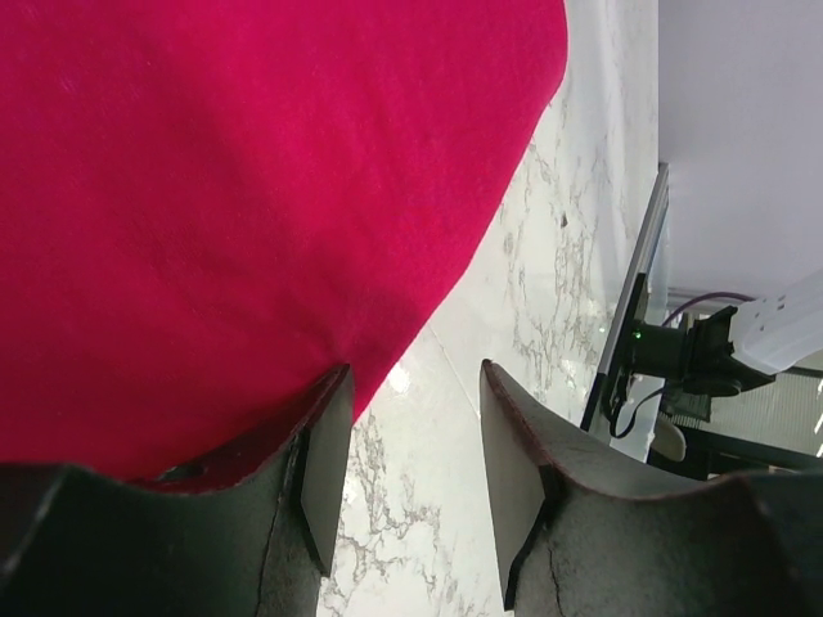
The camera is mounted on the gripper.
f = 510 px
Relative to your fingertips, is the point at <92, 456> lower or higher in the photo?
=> Lower
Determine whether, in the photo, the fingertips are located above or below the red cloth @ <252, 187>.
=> Below
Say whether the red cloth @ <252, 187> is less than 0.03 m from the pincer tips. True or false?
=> False
